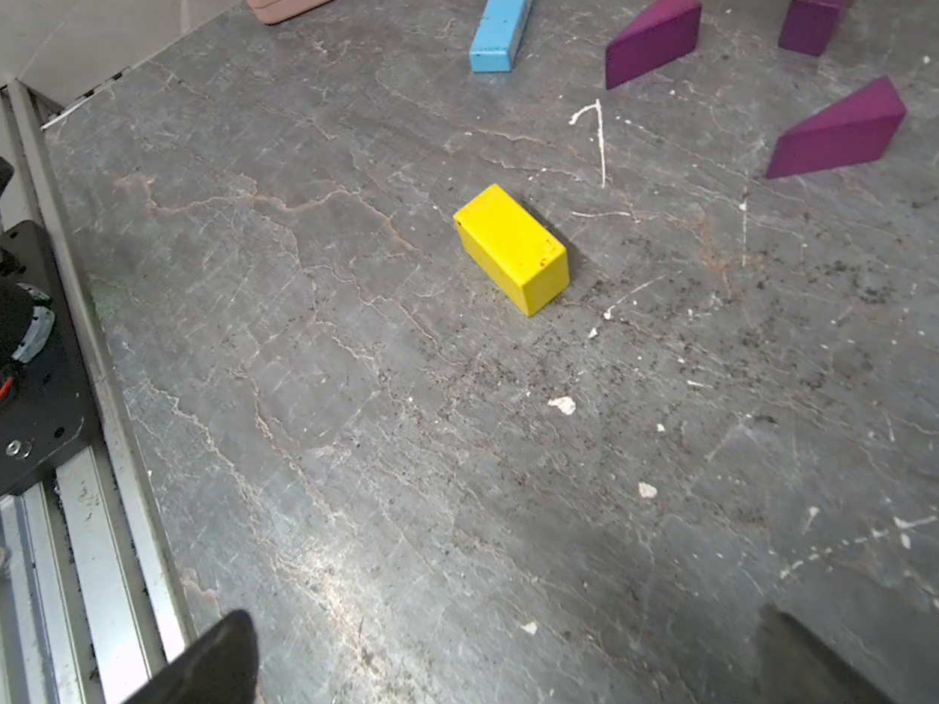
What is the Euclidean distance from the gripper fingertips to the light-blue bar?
The light-blue bar lies roughly 38.5 centimetres from the fingertips.
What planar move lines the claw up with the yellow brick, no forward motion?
Lining up the fingers on the yellow brick means moving them 0.1 centimetres left and 1.6 centimetres up.
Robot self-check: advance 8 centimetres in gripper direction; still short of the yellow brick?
yes
